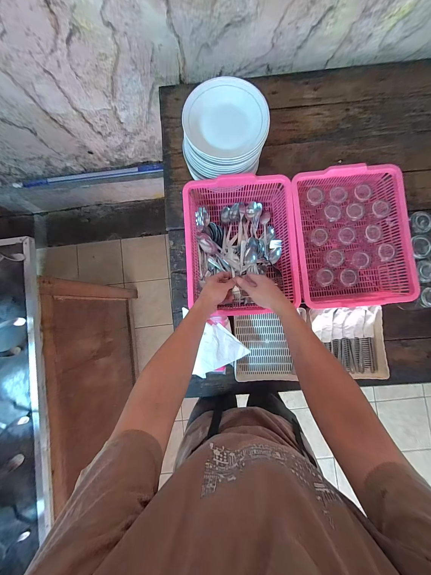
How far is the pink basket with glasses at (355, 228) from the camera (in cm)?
64.1
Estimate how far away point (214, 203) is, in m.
0.594
